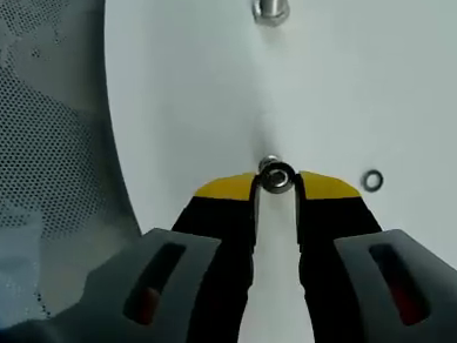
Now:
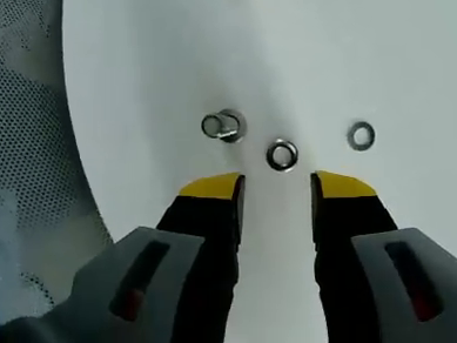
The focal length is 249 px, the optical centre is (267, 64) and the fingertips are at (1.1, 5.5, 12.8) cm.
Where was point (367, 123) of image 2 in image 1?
[377, 171]
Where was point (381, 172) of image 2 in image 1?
[385, 205]
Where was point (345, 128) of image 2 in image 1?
[360, 175]
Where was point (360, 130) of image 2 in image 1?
[371, 176]
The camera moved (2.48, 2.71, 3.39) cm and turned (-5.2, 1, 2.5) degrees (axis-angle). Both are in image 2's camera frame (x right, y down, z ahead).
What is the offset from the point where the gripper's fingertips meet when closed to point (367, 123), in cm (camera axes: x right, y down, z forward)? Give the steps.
Same point in image 1: (377, 171)
Lens distortion: too large to triangulate
Estimated depth ≈ 15.1 cm
Right of the camera ≈ 6.6 cm
Down from the camera ≈ 3.9 cm
From the fingertips = (right, down, depth) − fingertips = (6.6, 3.9, 15.1) − (1.1, 5.5, 12.8) = (5.5, -1.6, 2.3) cm
Between the fingers? no
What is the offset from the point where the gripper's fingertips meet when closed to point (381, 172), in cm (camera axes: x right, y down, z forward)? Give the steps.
Same point in image 1: (385, 205)
Lens distortion: too large to triangulate
Estimated depth ≈ 14.4 cm
Right of the camera ≈ 7.7 cm
Down from the camera ≈ 7.3 cm
From the fingertips = (right, down, depth) − fingertips = (7.7, 7.3, 14.4) − (1.1, 5.5, 12.8) = (6.6, 1.8, 1.6) cm
Between the fingers? no
